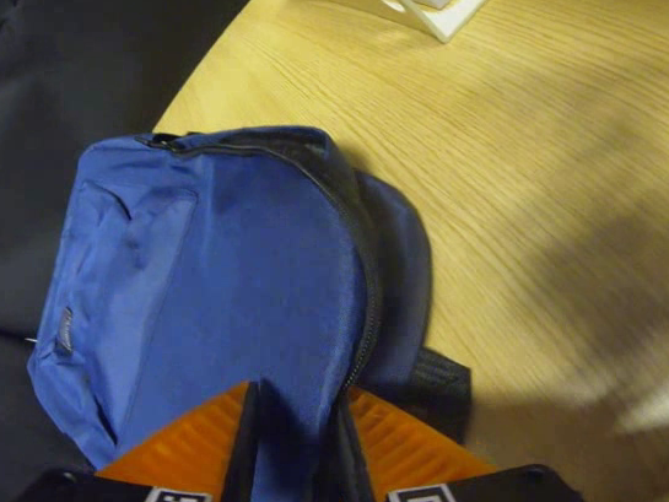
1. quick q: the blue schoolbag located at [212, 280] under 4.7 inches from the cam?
no
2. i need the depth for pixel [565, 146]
6.7 inches
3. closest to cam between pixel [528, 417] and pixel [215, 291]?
pixel [528, 417]
